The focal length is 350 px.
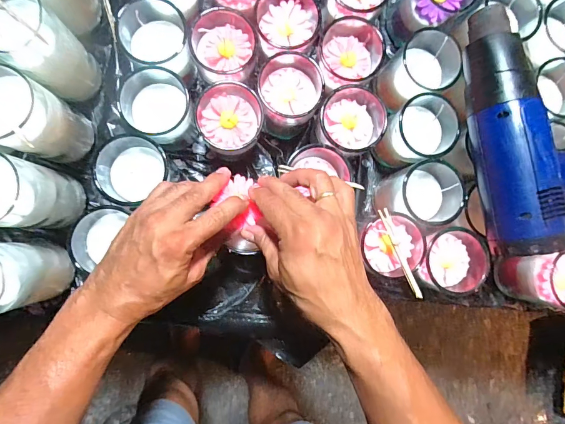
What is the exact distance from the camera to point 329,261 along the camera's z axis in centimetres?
28.1

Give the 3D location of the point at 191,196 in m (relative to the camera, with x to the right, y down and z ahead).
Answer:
(-0.081, -0.014, 0.311)

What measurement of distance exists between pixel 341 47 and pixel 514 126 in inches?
7.78

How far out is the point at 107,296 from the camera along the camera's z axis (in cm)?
28.5

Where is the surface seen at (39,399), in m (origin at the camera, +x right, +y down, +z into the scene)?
(-0.172, 0.133, 0.248)

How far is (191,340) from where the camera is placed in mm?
1098

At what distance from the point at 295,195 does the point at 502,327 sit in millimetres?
1268

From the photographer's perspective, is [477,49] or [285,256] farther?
[477,49]

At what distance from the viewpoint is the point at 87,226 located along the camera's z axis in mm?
353

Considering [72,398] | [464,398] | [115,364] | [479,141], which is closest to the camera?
[72,398]

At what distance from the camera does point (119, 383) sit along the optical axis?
3.587 ft

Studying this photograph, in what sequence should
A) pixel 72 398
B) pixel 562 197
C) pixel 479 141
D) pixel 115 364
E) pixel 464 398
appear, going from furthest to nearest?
1. pixel 464 398
2. pixel 115 364
3. pixel 479 141
4. pixel 562 197
5. pixel 72 398

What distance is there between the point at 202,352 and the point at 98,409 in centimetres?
36.3

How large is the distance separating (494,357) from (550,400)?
245 mm

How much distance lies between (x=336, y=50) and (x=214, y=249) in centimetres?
26.1

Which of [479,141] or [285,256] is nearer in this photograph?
[285,256]

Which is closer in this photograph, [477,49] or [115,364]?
[477,49]

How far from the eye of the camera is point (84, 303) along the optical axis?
11.13 inches

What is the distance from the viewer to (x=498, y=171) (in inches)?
13.56

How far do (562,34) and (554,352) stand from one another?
3.928ft

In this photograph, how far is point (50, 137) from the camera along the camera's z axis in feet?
1.165

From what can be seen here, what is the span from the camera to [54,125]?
353mm

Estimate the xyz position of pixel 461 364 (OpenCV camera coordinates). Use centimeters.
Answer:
(61.6, 52.6, 120.6)
